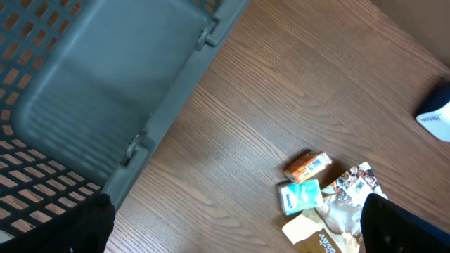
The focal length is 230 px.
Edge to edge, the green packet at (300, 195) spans 4.9 cm.
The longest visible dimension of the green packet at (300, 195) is 7.6 cm.
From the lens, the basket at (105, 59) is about 40.7 cm away.
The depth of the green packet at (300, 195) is 42.5 cm.
